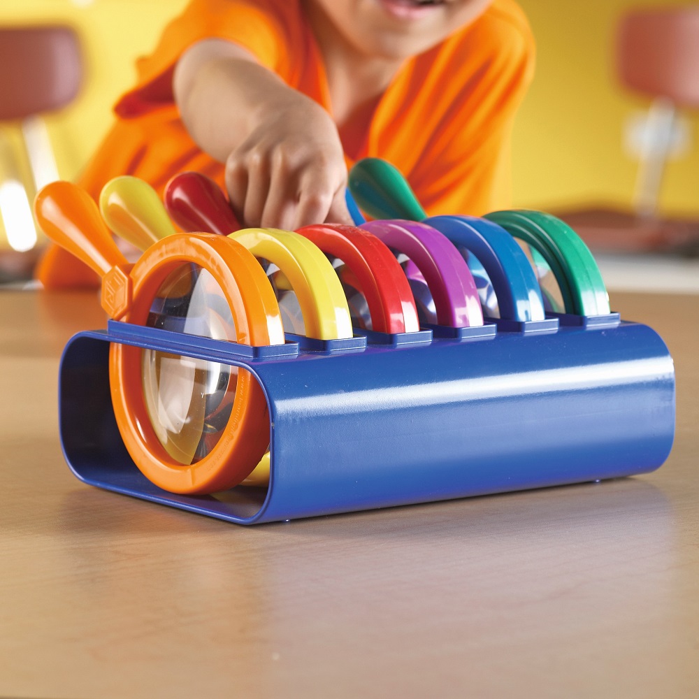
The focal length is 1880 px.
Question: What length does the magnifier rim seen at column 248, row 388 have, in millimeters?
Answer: close to 116 mm

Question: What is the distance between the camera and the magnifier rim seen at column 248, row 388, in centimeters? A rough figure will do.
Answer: I'd say 82 cm.

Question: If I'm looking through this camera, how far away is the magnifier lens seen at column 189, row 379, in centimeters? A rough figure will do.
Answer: Looks like 87 cm.

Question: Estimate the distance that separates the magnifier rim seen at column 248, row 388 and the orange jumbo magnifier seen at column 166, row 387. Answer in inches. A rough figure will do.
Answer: The distance is about 3 in.

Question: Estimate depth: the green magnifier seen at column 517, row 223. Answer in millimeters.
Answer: The camera is 946 mm from the green magnifier seen at column 517, row 223.

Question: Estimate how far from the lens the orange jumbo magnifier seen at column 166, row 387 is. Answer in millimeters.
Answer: About 884 mm.

